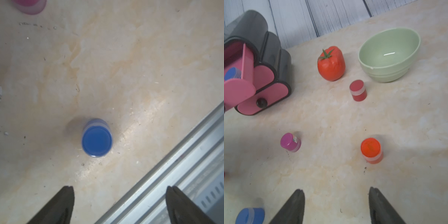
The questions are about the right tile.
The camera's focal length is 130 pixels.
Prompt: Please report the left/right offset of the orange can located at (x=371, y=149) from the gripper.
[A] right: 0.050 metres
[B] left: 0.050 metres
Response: A

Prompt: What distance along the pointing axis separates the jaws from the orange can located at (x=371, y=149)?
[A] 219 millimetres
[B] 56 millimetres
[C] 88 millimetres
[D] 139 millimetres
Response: C

